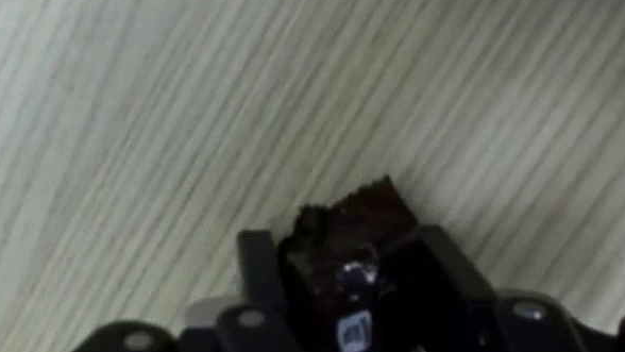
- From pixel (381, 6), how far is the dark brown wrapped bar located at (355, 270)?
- 5.7 centimeters.
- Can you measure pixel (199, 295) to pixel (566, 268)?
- 8.0 centimeters.
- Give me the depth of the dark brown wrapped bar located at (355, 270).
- 15.7 centimeters.
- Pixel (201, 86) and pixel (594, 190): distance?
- 8.7 centimeters.
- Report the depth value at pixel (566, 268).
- 17.7 centimeters.
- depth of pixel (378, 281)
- 15.9 centimeters.
